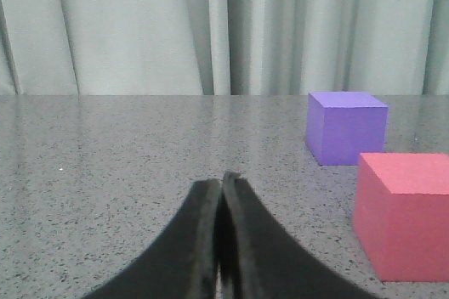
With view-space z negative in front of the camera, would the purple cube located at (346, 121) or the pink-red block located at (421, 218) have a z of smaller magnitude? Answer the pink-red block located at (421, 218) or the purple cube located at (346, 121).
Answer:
the pink-red block
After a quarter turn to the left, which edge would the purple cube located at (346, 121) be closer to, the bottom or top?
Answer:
top
